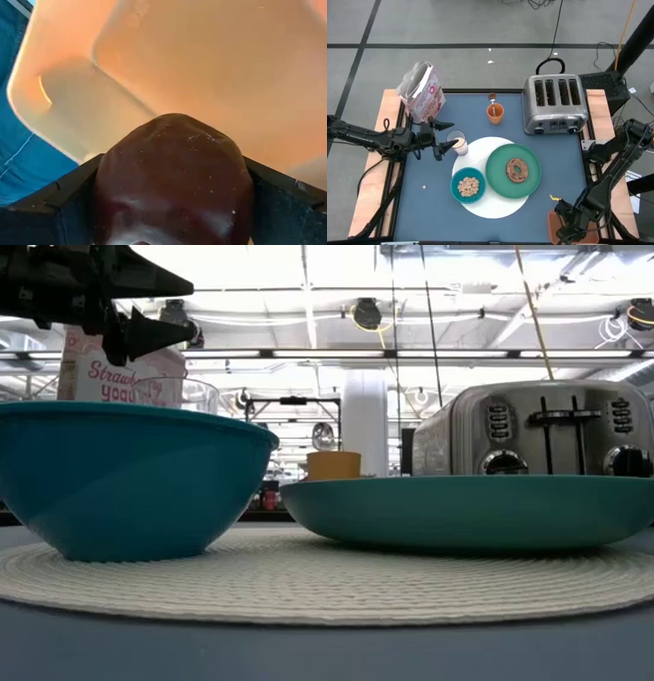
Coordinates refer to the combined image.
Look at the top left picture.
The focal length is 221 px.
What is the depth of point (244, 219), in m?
0.069
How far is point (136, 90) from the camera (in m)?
0.166
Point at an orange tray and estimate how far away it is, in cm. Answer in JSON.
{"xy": [212, 61], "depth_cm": 13.4}
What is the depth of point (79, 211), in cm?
7.1
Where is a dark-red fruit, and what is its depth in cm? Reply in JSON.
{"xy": [172, 184], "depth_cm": 6.9}
